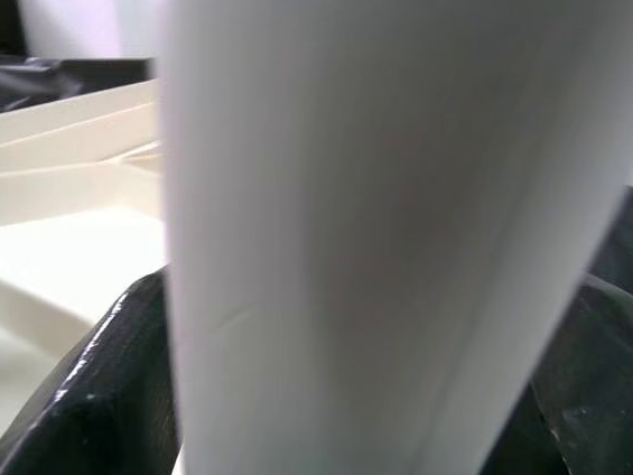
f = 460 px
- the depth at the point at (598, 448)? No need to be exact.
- Roughly 7 cm from the viewpoint.
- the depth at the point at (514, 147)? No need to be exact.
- Roughly 6 cm from the viewpoint.
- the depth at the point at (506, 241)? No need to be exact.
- Roughly 7 cm from the viewpoint.
